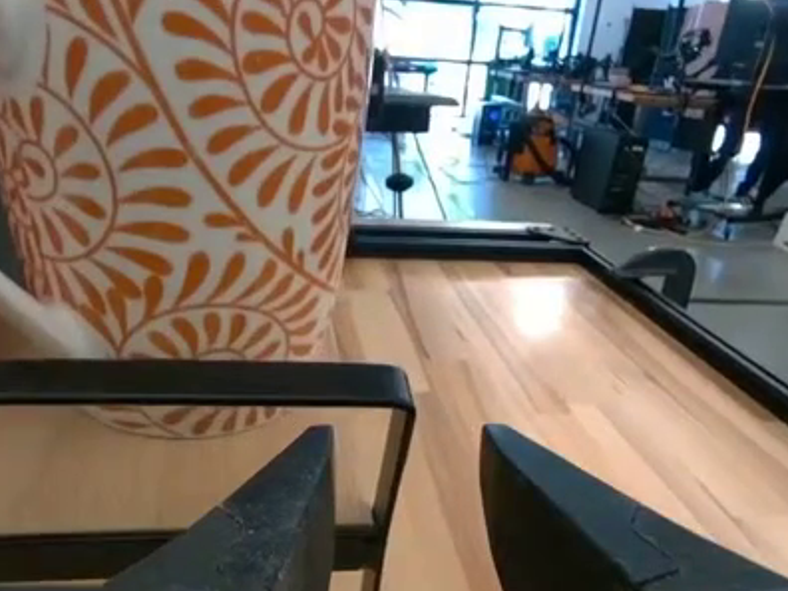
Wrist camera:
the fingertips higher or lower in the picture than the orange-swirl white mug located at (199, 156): Lower.
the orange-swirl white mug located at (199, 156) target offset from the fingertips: Left by 4 cm; up by 5 cm; forward by 2 cm.
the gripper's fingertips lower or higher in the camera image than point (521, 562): Higher.
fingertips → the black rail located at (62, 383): 6 cm.
